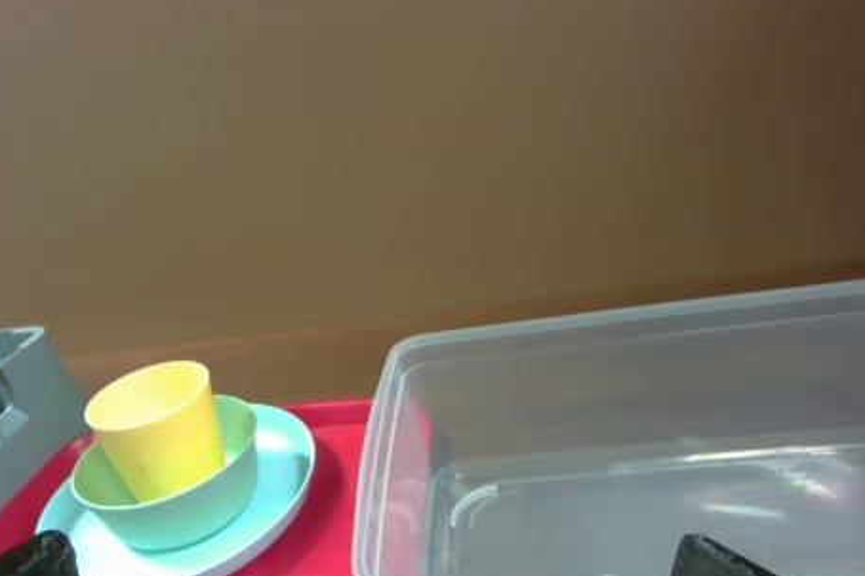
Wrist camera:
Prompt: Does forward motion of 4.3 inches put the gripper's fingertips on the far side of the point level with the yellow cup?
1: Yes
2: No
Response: 2

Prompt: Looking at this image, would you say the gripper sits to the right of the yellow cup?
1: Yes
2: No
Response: 1

